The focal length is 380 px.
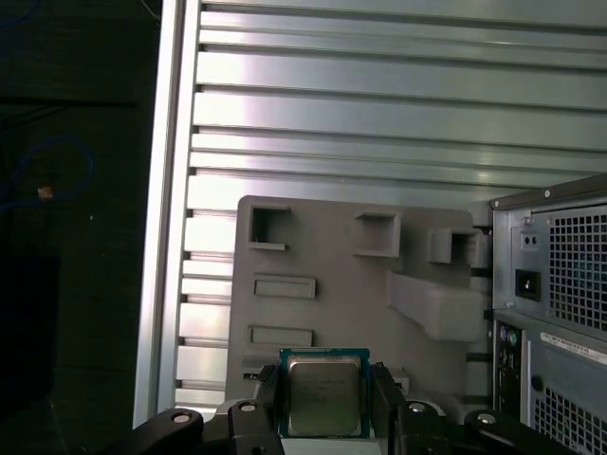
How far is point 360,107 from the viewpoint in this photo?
1.173ft

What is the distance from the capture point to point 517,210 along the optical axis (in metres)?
0.33

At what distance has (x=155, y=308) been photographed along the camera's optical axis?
1.143 ft

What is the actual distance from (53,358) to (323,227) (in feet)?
4.07

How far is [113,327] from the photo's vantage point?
1.19 m

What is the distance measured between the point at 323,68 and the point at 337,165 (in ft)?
0.31

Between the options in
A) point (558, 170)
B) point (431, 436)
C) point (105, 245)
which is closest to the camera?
point (431, 436)

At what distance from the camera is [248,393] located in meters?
0.34

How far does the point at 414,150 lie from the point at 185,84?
22.8 centimetres

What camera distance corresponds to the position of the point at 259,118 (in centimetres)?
35.7

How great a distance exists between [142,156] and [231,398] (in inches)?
41.95

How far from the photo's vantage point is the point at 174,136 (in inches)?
14.16

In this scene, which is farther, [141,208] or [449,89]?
[141,208]

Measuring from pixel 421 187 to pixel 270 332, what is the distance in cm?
19.4

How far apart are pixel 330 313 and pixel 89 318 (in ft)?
3.70

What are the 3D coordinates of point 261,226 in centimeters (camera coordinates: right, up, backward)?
(-3.8, 0.5, -33.7)

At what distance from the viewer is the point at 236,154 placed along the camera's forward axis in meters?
0.36

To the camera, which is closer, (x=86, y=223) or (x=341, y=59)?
(x=341, y=59)

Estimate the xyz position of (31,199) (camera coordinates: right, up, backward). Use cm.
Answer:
(-88.5, 10.6, -120.6)

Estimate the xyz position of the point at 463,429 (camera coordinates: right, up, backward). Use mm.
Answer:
(46, -58, -108)

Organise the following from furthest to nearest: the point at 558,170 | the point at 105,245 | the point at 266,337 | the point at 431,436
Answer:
the point at 105,245 > the point at 558,170 > the point at 266,337 > the point at 431,436

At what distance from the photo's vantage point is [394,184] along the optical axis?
355mm
